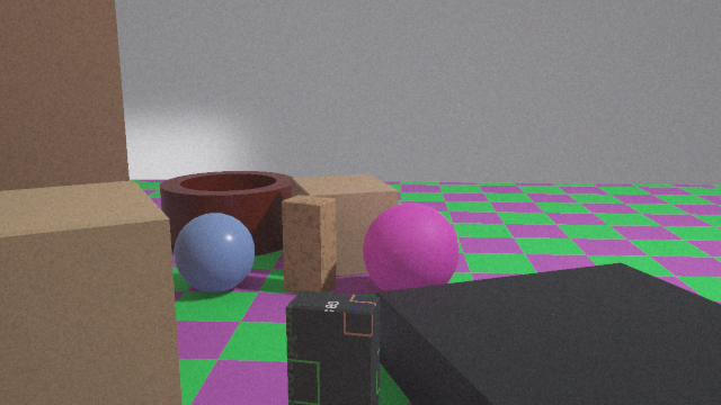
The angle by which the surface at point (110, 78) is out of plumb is 0°.
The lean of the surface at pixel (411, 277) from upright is 14°.
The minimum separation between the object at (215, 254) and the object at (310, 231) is 2 cm.
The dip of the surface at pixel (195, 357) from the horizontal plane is 0°.
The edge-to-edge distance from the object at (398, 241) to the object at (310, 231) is 2 cm.
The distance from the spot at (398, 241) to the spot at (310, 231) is 6 cm.
